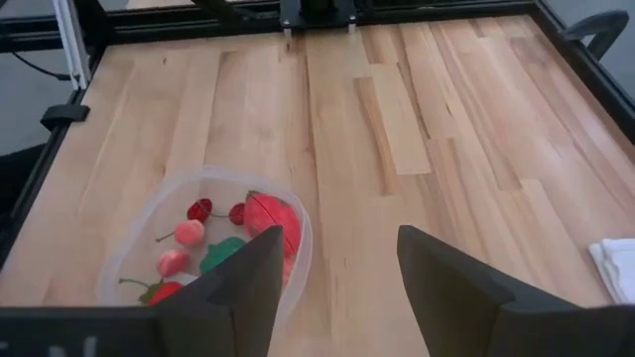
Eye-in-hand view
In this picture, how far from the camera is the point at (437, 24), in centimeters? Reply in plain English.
The point at (437, 24) sits about 53.8 cm away.
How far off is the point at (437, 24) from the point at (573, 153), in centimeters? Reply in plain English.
~29.7 cm
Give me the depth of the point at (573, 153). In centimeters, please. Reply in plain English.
I'd estimate 38.4 cm.
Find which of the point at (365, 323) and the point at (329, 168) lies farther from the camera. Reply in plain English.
It would be the point at (329, 168).
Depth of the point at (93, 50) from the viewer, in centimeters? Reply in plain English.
Roughly 51.7 cm from the viewpoint.
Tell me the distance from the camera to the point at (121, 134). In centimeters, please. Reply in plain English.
Somewhere near 42.5 cm.
